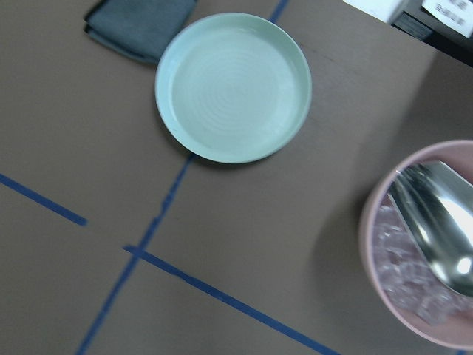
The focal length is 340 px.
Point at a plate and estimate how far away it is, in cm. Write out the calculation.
Pixel: (233, 85)
Opposite edges: (155, 88), (311, 88)
Span in the image = 311 - 155 = 156 px
Actual span ≈ 18.9 cm
Distance from the camera = focal length * actual span / span in the image = 340 * 18.9 / 156 = 41.2 cm
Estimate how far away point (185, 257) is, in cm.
40.8
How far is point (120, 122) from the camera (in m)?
0.422
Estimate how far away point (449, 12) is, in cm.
44.7
